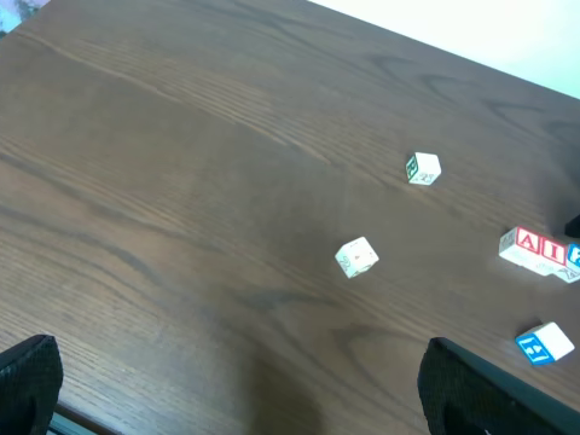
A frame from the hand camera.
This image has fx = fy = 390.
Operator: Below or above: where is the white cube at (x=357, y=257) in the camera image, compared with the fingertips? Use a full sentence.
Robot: In the camera image, the white cube at (x=357, y=257) is above the fingertips.
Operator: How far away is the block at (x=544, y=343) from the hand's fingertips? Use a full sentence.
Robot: The block at (x=544, y=343) is located 44.5 cm from the end effector's fingertips.
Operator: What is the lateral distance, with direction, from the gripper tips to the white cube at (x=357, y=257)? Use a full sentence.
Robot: To line the gripper up with the white cube at (x=357, y=257), it needs to move 12.9 cm right.
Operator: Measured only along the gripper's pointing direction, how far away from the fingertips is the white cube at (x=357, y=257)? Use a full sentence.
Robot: Measured along the approach axis, the fingertips are short of the white cube at (x=357, y=257) by 29.2 cm.
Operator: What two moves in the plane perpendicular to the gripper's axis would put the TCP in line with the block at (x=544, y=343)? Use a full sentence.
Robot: To center the block at (x=544, y=343) on the tool axis, the gripper moves 31.3 cm right and 21.8 cm down.
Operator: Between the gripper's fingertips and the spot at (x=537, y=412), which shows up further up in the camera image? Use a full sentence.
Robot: In the camera image, the gripper's fingertips appear further up.
